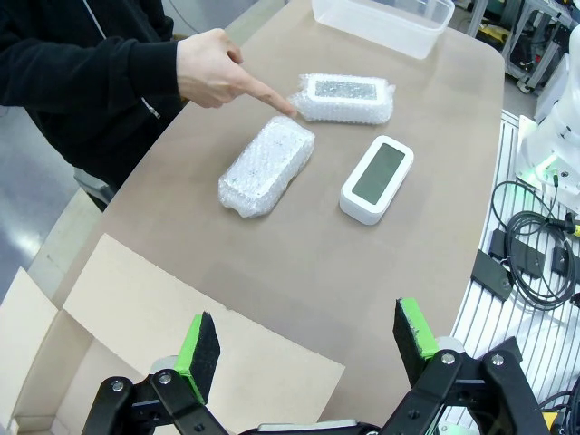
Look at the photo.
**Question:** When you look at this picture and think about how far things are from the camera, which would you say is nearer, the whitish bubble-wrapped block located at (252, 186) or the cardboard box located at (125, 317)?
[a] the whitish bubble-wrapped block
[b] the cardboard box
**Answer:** b

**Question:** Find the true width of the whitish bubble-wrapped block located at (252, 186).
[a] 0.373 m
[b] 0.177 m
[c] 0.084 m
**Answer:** c

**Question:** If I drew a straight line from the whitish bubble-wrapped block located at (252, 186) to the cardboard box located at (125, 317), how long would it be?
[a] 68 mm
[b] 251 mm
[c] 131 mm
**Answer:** b

